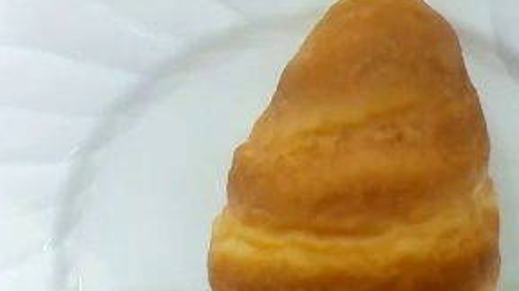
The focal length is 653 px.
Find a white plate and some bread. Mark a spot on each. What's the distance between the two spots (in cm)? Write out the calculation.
White plate: pixel (66, 66), depth: about 13.1 cm
Bread: pixel (353, 228), depth: about 10.5 cm
Offset in the image plane: about 6.7 cm
Depth offset = 13.1 - 10.5 = 2.6 cm
Distance = sqrt(offset in the image plane^2 + depth offset^2) = sqrt(6.7^2 + 2.6^2) = 7.2 cm
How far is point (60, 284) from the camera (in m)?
0.15
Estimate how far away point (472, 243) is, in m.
0.11
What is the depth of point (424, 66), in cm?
10.6
